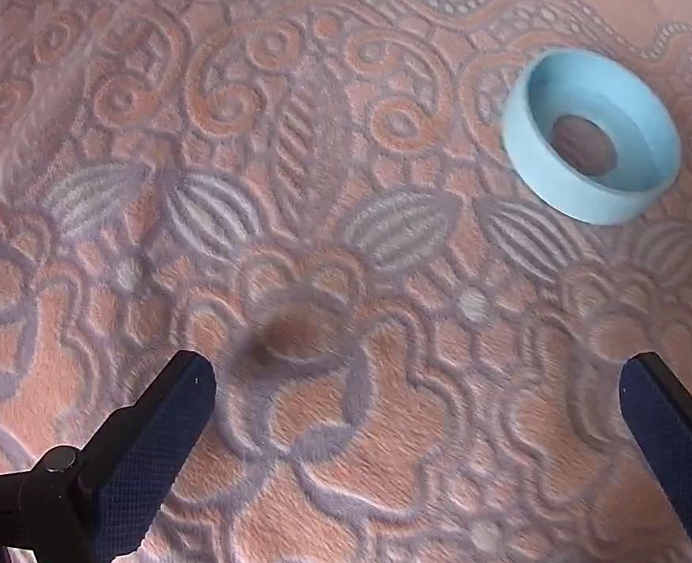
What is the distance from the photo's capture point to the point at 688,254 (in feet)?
0.480

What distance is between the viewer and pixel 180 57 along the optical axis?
0.516 feet

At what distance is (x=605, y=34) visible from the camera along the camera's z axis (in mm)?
183

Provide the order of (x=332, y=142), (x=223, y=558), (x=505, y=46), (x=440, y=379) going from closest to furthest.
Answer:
(x=223, y=558), (x=440, y=379), (x=332, y=142), (x=505, y=46)

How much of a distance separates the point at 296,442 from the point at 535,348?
7.1 cm

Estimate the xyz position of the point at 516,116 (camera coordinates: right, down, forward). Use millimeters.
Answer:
(55, -53, 144)

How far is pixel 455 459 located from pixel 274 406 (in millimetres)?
48

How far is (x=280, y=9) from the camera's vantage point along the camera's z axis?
0.170 m

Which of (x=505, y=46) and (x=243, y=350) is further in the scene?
(x=505, y=46)

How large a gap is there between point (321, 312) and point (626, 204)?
0.100 metres

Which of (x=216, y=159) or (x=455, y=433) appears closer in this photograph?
(x=455, y=433)

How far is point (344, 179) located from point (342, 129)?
0.019 metres

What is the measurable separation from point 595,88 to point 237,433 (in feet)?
0.562

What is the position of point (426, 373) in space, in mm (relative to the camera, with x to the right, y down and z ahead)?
(21, 25, 129)

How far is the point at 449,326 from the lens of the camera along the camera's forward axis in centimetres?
13.4

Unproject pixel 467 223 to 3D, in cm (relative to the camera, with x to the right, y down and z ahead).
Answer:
(3.7, -1.7, 14.4)

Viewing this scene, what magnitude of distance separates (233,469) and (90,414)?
0.042m

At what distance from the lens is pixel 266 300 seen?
13.3 cm

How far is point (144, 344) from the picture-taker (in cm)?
12.5

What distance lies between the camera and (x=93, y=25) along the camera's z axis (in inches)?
6.30

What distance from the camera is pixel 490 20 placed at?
0.178m

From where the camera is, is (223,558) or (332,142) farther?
(332,142)

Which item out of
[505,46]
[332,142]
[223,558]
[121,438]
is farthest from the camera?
[505,46]
